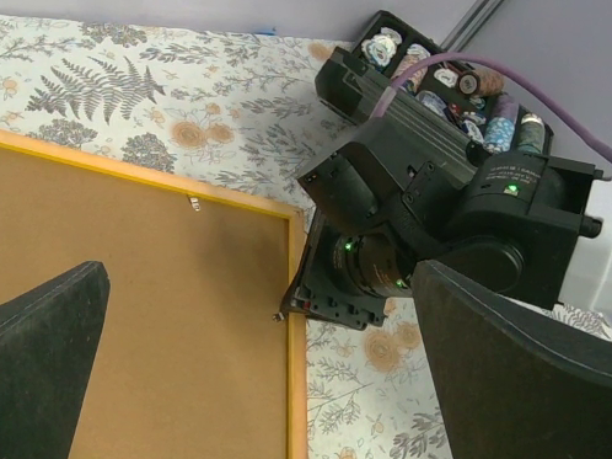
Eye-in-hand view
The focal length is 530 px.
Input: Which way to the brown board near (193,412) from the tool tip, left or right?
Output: I'm going with left.
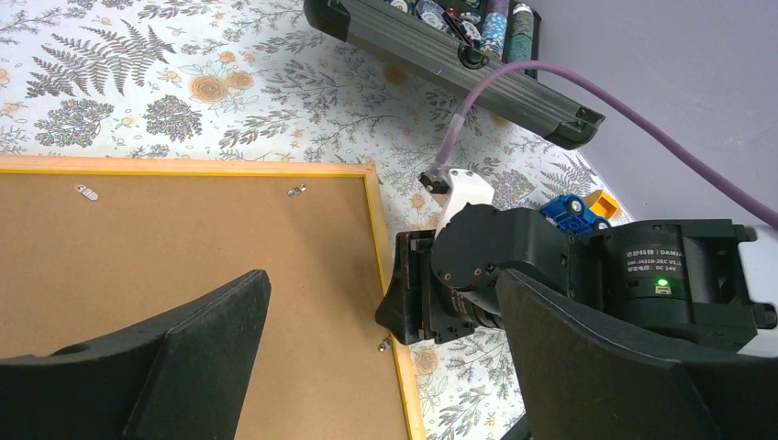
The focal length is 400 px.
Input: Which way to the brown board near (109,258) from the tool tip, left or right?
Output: I'm going with left.
